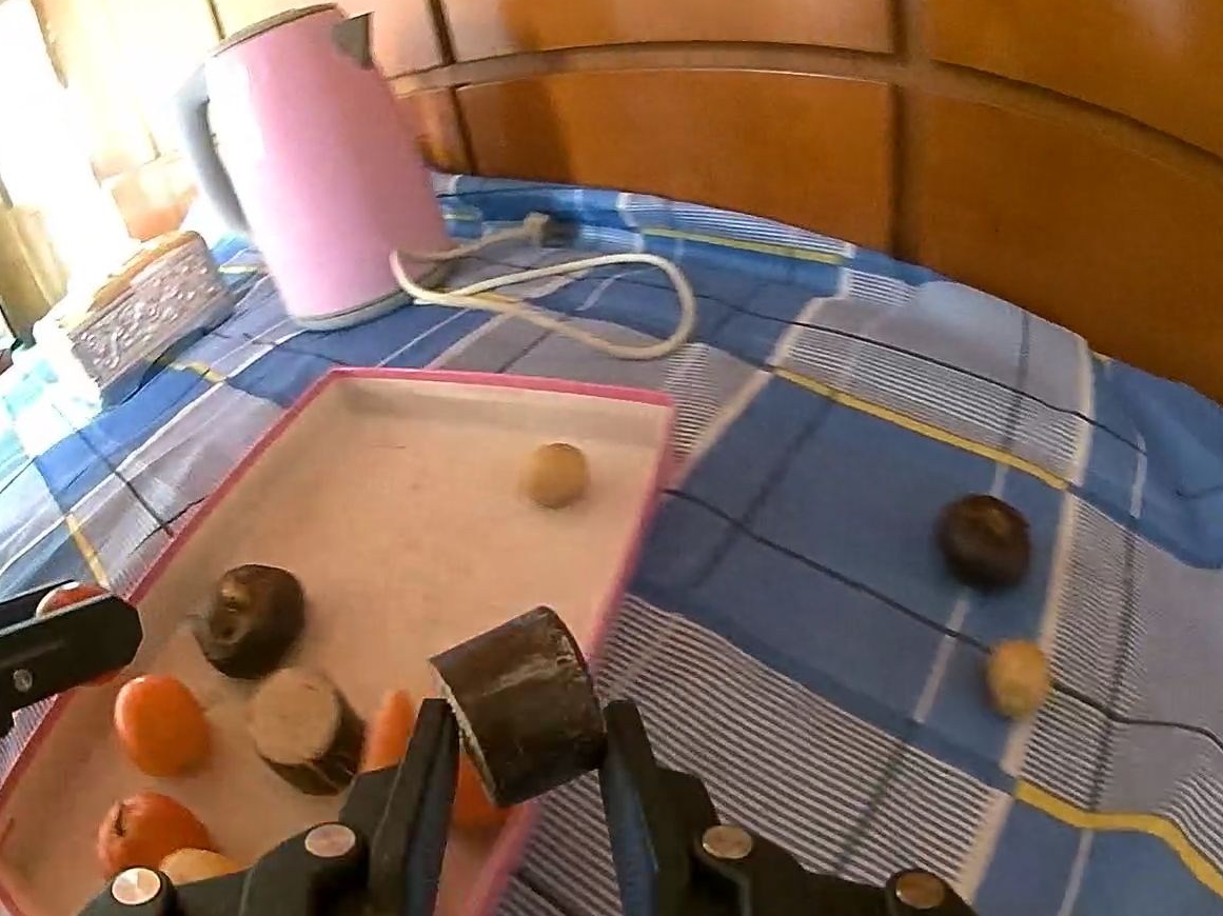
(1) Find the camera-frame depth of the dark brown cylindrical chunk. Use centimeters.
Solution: 10.9 cm
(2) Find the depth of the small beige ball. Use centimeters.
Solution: 16.6 cm
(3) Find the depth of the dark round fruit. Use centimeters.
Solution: 20.4 cm
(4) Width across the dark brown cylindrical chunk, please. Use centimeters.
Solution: 2.5 cm
